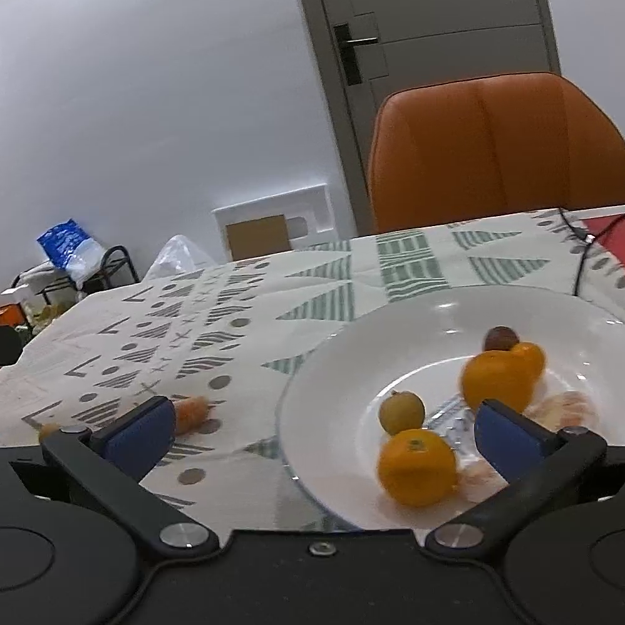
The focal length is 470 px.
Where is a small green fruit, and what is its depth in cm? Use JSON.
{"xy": [401, 411], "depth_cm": 23.6}
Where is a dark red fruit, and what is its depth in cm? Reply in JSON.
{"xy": [499, 339], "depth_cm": 27.4}
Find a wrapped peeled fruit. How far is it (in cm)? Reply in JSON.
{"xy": [563, 405], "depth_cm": 21.4}
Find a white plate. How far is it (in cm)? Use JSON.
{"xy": [322, 377], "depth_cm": 27.8}
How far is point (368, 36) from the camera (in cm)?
147.1
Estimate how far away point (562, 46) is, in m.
1.345
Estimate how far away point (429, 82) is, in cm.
151.6
